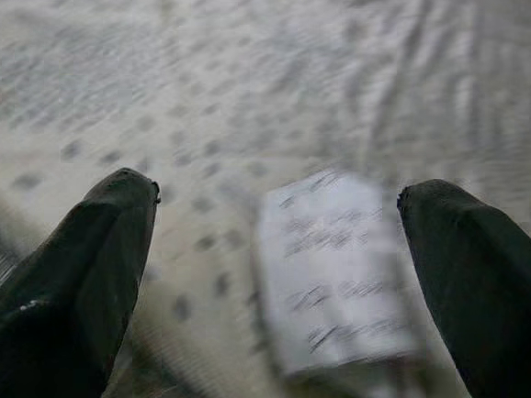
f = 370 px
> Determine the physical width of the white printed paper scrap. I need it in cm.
4.4 cm
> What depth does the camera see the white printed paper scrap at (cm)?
11.0 cm
